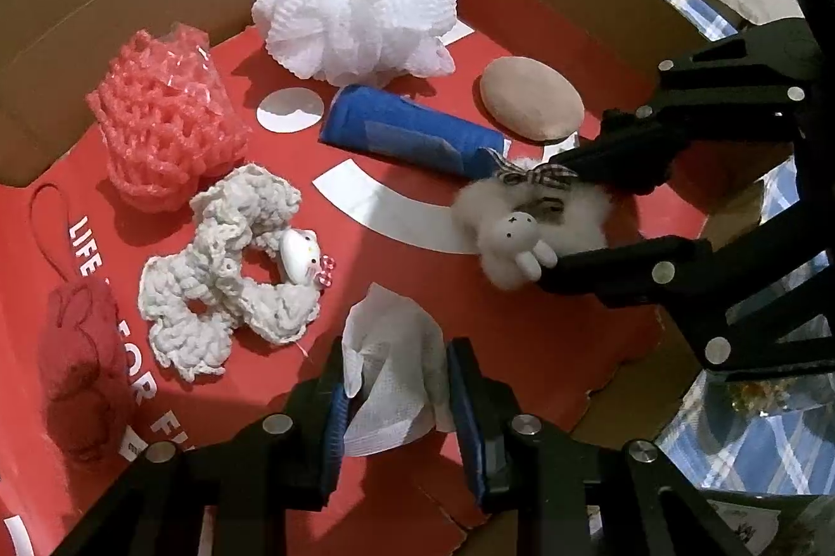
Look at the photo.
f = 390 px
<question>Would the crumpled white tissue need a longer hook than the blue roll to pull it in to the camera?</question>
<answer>no</answer>
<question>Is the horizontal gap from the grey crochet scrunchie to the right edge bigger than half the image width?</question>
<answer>yes</answer>
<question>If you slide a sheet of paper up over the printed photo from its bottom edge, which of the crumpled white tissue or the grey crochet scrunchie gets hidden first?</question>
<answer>the crumpled white tissue</answer>
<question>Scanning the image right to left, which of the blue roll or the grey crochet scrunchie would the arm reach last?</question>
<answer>the grey crochet scrunchie</answer>
